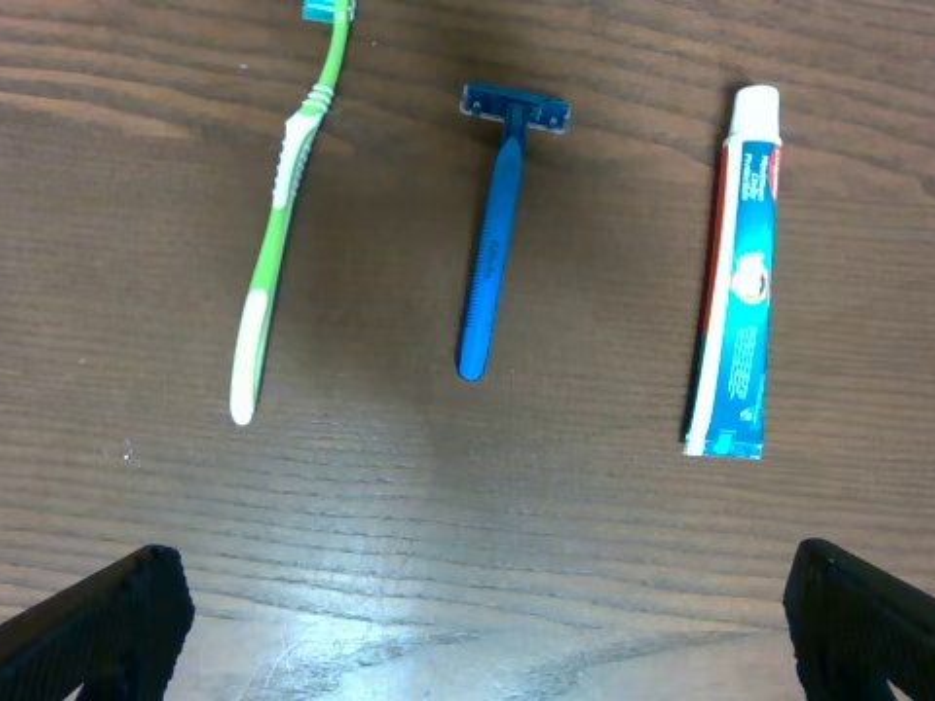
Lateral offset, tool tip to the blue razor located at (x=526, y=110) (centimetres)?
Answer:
right by 2.1
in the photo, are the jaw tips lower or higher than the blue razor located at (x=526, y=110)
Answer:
lower
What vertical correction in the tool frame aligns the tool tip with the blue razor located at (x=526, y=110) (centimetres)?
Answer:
up by 4.9
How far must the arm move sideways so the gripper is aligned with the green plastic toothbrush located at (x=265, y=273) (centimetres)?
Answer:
left by 7.5
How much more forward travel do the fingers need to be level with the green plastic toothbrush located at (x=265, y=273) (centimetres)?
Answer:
14.9
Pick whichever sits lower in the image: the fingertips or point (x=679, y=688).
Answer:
point (x=679, y=688)
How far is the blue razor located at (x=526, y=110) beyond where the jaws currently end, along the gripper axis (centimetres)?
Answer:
18.9
